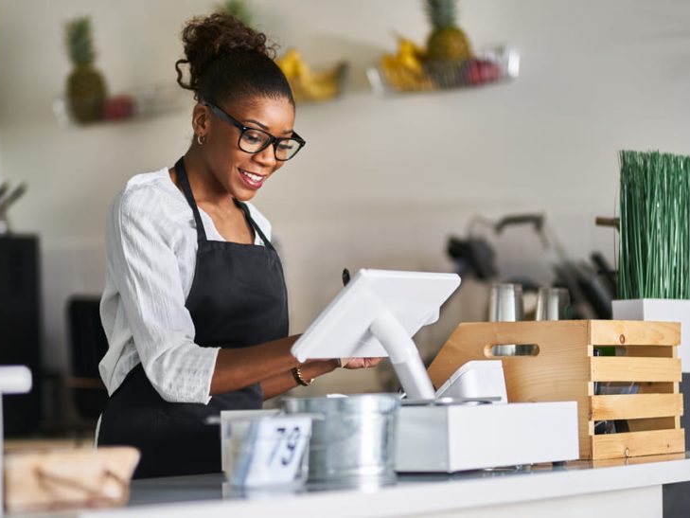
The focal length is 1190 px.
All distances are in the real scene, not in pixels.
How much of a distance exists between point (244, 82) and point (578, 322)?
27.7 inches

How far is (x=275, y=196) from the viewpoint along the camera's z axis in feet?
17.7

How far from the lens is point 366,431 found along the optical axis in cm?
153

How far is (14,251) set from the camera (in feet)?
18.6

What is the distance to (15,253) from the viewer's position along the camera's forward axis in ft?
18.6

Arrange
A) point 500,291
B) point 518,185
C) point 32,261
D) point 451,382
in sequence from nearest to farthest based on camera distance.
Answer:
point 451,382 → point 500,291 → point 518,185 → point 32,261

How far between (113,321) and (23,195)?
14.8ft

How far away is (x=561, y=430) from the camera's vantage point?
70.8 inches

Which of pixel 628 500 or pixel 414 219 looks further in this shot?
pixel 414 219

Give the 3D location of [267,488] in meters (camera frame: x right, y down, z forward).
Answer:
(-0.10, 0.28, 1.45)

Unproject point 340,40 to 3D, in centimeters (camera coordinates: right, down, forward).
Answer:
(-2, -96, 522)

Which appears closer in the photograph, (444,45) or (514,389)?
(514,389)

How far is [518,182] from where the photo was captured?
470 cm

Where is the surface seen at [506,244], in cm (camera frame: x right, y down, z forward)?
(64, -6, 467)

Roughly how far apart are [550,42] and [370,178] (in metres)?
0.98

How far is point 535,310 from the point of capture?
7.54 ft

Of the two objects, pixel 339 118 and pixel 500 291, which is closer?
pixel 500 291

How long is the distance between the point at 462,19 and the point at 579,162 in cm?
82

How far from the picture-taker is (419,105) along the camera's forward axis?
4.99 m

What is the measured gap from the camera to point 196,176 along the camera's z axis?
2.15m

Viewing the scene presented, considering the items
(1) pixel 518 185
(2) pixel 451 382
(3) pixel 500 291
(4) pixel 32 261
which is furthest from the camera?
(4) pixel 32 261

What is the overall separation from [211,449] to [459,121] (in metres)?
3.03

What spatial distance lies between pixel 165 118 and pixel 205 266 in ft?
12.6
